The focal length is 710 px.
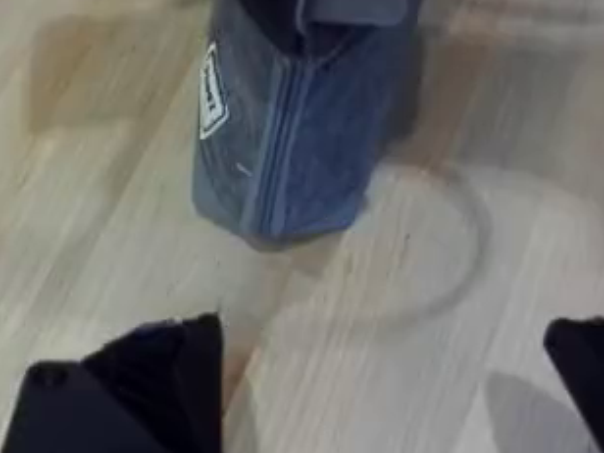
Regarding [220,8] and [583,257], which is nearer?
[220,8]

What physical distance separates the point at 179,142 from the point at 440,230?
0.432ft

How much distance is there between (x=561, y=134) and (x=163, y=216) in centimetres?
18.6

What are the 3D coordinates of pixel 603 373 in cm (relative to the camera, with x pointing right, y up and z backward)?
(7.3, -3.6, -18.1)

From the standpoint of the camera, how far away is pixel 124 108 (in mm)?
362

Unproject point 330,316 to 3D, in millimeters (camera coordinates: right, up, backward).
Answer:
(12, -39, -312)

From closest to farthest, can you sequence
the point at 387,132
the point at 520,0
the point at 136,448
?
the point at 136,448, the point at 387,132, the point at 520,0

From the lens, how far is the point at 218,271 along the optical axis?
32.3cm

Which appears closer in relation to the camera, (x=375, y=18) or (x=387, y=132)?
(x=375, y=18)

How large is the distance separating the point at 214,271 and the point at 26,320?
0.091 metres

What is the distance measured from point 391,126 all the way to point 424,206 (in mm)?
44

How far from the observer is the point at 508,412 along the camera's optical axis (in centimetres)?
29.3

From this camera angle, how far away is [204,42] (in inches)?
14.80

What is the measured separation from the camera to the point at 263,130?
0.267 metres

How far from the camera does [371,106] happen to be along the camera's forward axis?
299 mm

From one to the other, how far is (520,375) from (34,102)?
26.9 centimetres

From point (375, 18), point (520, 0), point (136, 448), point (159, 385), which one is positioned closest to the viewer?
point (136, 448)

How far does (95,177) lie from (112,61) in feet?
0.224

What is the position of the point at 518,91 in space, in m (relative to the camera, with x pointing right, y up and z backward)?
(0.100, 0.063, -0.354)

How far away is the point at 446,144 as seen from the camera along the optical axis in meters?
0.345

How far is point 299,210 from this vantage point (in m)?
0.295

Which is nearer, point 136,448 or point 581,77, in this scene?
point 136,448

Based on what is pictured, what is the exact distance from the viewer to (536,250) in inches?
12.65
